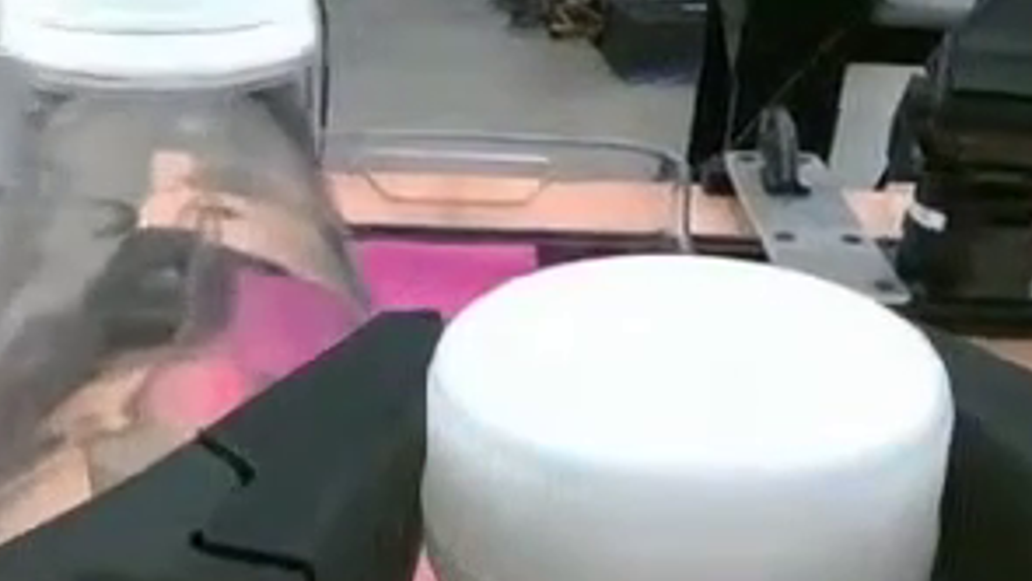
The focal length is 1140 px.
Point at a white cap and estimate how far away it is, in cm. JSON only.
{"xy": [687, 407], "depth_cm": 8.1}
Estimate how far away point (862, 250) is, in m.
0.485
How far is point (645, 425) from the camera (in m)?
0.079
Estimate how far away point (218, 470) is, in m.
0.074
